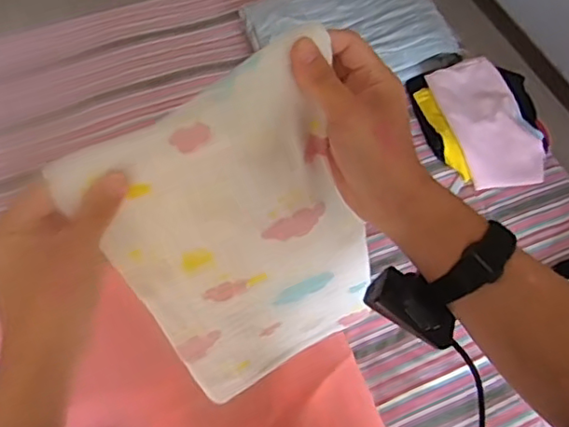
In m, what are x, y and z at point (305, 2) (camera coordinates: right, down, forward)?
(0.052, -0.527, 1.465)

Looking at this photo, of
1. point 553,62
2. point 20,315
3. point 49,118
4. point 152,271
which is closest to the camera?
point 20,315

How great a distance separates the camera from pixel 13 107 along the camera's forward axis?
1.439m

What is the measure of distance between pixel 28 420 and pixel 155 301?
0.455 feet

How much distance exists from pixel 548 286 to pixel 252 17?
1.204 metres

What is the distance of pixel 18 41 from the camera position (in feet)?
5.130

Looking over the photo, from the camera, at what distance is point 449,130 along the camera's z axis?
4.202ft

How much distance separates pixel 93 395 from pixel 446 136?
87.7cm

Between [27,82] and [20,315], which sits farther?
[27,82]

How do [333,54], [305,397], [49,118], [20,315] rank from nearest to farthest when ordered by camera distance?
[20,315] → [333,54] → [305,397] → [49,118]

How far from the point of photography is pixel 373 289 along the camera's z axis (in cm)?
44.3

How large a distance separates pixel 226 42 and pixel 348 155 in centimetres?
117.6

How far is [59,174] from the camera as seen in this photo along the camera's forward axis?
371 millimetres

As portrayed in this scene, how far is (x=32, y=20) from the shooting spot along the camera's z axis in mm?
2346

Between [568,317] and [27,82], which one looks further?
[27,82]

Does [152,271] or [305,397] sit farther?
[305,397]

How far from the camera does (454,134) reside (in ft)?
4.192

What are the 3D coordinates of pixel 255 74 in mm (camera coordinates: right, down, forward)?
(-19, -90, 382)

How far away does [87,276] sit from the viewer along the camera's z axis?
1.213ft

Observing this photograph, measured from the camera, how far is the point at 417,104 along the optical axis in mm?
1376

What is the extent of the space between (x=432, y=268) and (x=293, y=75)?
16.3cm

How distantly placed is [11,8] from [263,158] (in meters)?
2.284

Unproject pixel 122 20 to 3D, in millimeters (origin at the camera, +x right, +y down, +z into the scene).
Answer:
(-445, -529, 1615)
